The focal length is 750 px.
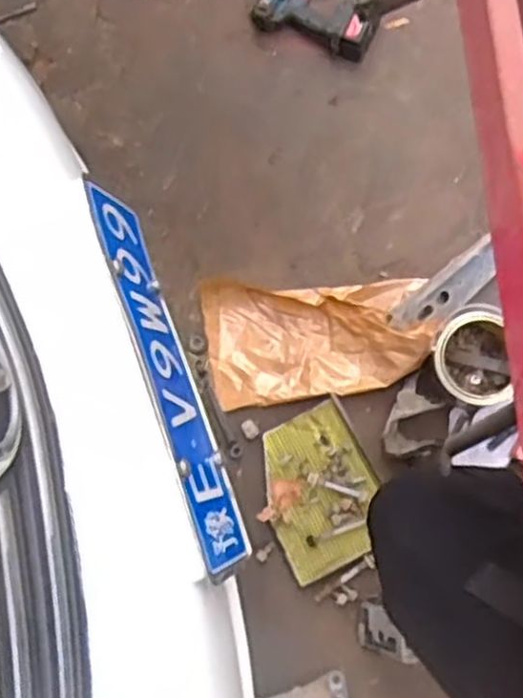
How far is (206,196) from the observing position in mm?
1389

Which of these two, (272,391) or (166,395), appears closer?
(166,395)

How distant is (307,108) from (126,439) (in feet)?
2.295

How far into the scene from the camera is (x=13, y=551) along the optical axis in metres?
0.610

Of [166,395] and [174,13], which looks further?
[174,13]

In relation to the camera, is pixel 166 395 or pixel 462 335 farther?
pixel 462 335

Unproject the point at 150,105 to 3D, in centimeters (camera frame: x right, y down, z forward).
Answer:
(-20.4, -45.3, 138.8)

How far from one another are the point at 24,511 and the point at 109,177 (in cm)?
88.3

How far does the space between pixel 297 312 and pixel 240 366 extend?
13.8 centimetres

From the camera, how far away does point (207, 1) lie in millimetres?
1360

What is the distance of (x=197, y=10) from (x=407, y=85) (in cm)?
41.5

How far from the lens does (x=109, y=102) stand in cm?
138.4

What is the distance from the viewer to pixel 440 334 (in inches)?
49.74

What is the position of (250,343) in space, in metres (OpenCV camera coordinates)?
(-0.017, -0.014, 1.358)

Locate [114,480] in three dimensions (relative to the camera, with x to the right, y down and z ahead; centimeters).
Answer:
(-25.8, 23.0, 141.1)

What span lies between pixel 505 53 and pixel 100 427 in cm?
108.7

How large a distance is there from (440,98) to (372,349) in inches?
19.51

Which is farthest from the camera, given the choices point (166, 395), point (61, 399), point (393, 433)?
point (61, 399)

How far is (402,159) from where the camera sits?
139.4cm

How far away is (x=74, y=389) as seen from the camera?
1.417m

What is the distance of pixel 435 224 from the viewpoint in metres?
1.335

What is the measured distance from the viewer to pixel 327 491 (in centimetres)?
130.8

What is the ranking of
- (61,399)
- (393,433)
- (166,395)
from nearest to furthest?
(166,395), (393,433), (61,399)
